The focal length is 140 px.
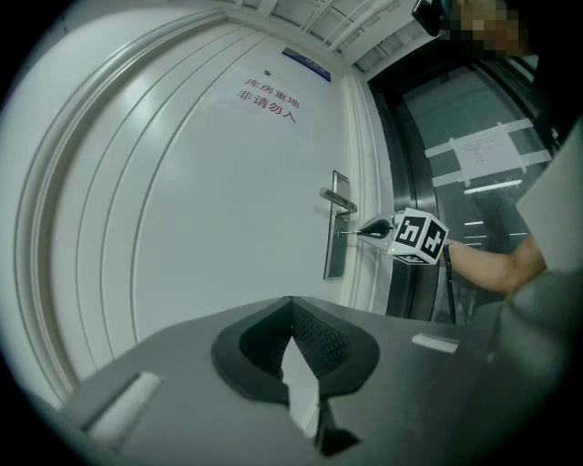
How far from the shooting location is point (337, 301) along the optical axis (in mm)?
375

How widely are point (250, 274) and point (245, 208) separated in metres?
0.138

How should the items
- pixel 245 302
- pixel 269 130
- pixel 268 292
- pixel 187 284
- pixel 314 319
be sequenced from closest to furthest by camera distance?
1. pixel 314 319
2. pixel 187 284
3. pixel 245 302
4. pixel 268 292
5. pixel 269 130

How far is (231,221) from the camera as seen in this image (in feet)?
0.860

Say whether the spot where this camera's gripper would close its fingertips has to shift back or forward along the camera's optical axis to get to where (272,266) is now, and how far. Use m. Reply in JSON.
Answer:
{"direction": "forward", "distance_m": 0.186}

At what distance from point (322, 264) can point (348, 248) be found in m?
0.105

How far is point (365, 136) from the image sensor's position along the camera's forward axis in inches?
18.64

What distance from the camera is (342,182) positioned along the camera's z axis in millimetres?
418

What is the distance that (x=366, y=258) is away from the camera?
39.4 centimetres

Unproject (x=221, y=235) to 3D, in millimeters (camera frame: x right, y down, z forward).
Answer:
(-136, 9, 251)

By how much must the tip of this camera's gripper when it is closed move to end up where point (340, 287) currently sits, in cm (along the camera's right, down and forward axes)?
(13.9, 11.8, 27.3)

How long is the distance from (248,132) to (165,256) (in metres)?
0.327

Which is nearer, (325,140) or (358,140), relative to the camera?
(325,140)

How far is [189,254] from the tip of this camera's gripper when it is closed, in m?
0.228

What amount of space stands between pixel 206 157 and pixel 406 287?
0.782 m

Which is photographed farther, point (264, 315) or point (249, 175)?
point (249, 175)

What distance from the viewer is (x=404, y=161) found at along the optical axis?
1.734 feet

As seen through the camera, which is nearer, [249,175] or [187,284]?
[187,284]

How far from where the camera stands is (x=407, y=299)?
43.4 centimetres

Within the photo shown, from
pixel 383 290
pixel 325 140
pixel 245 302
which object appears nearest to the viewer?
pixel 245 302

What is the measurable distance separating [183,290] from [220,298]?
7.4 cm

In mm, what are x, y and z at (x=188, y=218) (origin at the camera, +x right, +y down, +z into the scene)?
(-195, -22, 223)

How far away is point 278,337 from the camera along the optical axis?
83mm

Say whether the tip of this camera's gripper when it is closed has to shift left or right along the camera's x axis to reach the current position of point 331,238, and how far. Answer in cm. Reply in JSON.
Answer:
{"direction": "right", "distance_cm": 10.4}

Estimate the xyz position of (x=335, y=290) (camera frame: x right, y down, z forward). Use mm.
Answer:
(130, 178, 374)

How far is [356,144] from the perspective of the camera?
455mm

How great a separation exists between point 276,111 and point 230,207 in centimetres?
31.9
